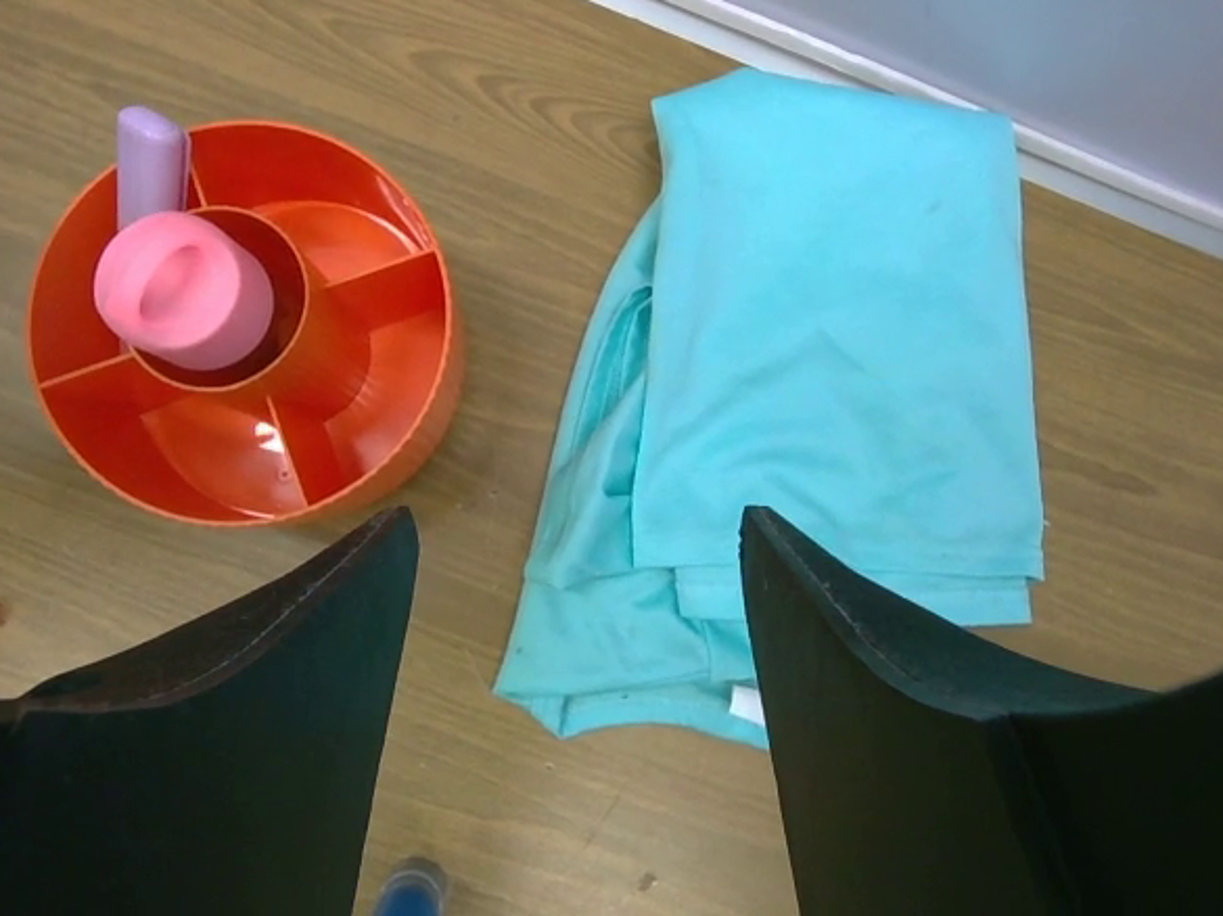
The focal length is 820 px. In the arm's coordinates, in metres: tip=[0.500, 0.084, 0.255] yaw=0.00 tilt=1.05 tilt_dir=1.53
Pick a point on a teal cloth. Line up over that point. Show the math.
Teal cloth: pixel (833, 312)
Spot straight below the gripper: (560, 547)
Error right in the image: about 0.126 m
Error up in the image: about 0.108 m
Image right, in the arm's axes = (cos(yaw), sin(yaw)) = (cos(0.00), sin(0.00)) = (1.000, 0.000)
Image up, in the arm's axes = (-sin(yaw), cos(yaw)) = (0.000, 1.000)
Move = error right * image right + error up * image up = 0.126 * (1.000, 0.000) + 0.108 * (0.000, 1.000) = (0.126, 0.108) m
Target = tip + move = (0.500, 0.084) + (0.126, 0.108) = (0.626, 0.192) m
Distance to move = sqrt(0.126^2 + 0.108^2) = 0.166 m
Lined up already (within 0.02 m)? 0.166 >= 0.02, so no
